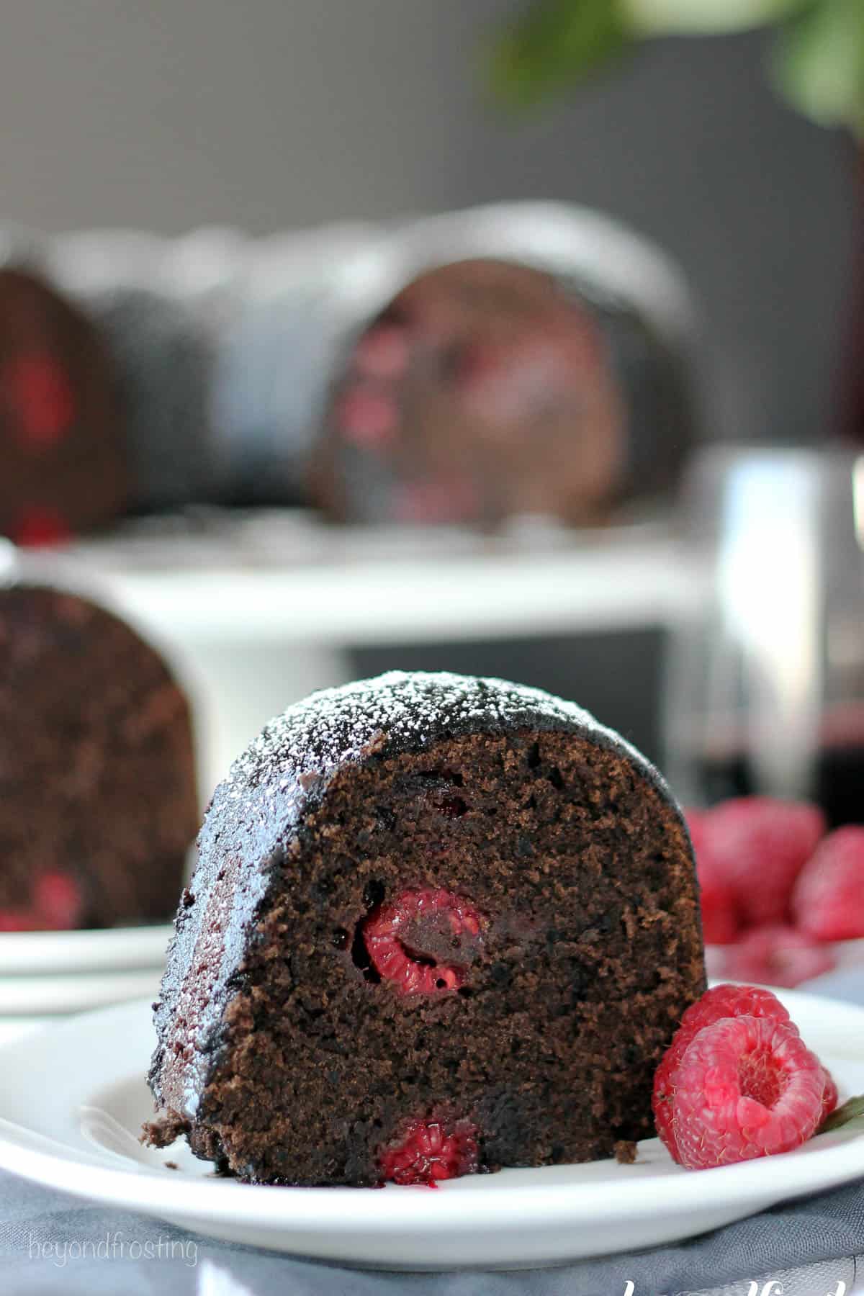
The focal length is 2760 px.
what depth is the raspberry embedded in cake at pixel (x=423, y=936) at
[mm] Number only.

408

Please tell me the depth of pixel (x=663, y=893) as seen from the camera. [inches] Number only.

17

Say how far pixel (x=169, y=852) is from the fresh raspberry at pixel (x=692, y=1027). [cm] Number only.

21

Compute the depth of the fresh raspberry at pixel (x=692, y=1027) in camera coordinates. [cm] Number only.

41

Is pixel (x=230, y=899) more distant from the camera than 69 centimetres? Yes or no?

no

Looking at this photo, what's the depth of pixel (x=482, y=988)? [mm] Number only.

414

